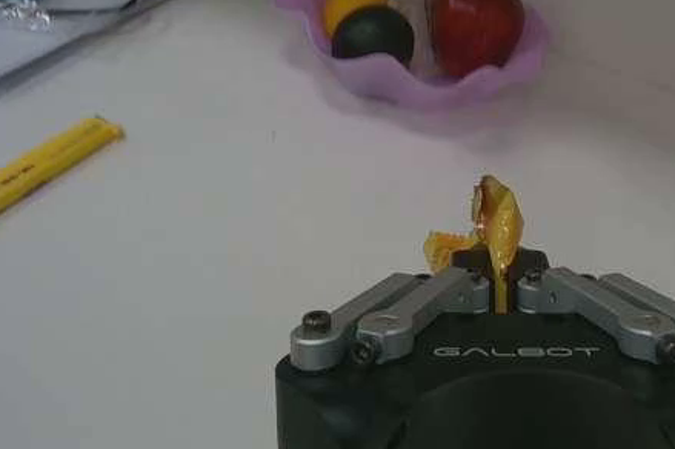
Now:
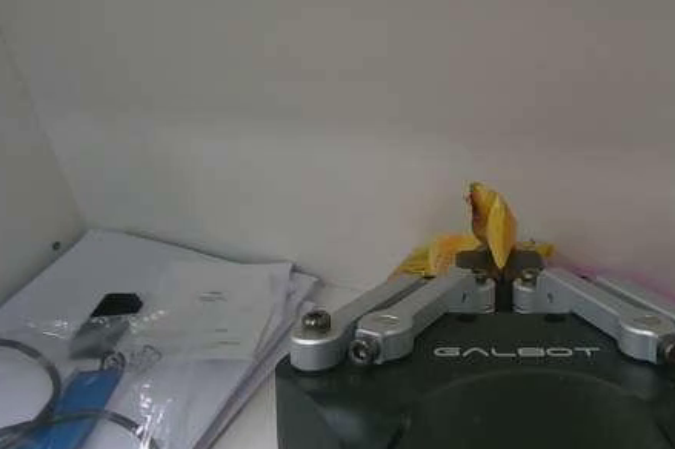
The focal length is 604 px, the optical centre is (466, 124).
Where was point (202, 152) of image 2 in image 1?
out of view
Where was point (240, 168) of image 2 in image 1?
out of view
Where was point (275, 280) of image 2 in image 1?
out of view
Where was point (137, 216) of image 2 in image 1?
out of view
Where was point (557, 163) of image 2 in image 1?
out of view
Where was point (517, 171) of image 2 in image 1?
out of view
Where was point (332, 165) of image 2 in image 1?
out of view
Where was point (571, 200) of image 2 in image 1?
out of view
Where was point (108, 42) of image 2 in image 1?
out of view
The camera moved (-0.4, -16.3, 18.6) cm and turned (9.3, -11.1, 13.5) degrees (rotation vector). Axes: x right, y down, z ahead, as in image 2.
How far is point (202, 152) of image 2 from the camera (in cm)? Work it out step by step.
Match in image 1: out of view, so can't triangulate
Estimated depth ≈ 45.6 cm
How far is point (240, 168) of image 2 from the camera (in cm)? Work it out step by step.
Match in image 1: out of view, so can't triangulate
Estimated depth ≈ 45.2 cm
